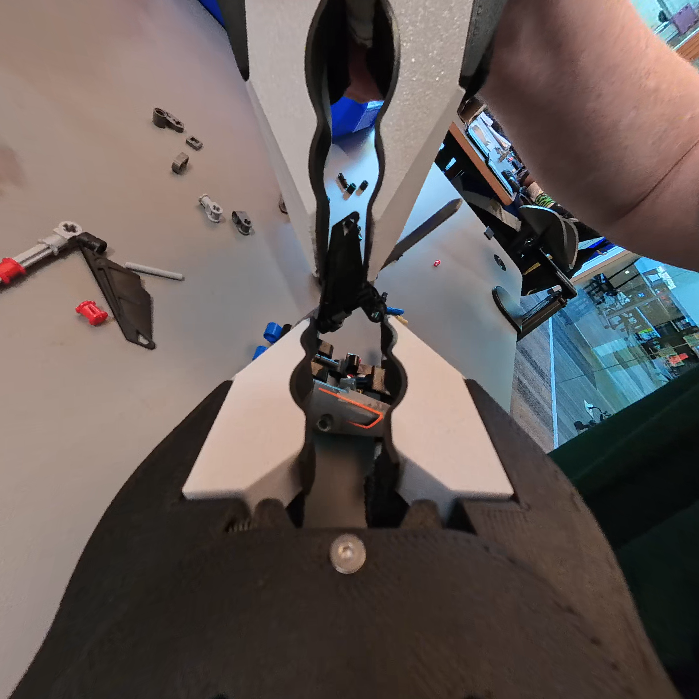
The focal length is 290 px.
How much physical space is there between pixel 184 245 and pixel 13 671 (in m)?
0.17

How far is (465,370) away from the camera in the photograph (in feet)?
0.95

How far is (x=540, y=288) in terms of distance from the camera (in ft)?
6.11

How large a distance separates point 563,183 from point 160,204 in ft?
0.99

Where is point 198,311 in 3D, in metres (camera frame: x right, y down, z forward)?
(-0.079, -0.020, 0.154)

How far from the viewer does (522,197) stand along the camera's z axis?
1623mm

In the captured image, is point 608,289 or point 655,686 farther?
point 608,289

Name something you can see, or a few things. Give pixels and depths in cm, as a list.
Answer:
- grey bench (68, 397): 11.0 cm
- spare red bush (90, 312): 12.0 cm
- thin grey rod (154, 271): 14.6 cm

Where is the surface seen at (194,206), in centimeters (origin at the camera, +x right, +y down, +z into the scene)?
(-9.6, -8.8, 18.2)

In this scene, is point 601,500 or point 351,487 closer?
point 351,487

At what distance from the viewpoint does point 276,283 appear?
0.637ft

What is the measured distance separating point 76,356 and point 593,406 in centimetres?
375.1

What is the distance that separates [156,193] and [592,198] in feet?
1.08

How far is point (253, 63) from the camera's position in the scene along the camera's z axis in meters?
0.09

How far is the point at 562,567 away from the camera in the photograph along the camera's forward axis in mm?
51

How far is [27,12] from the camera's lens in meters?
0.17

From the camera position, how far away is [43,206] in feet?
0.43

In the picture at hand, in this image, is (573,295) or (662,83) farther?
(573,295)
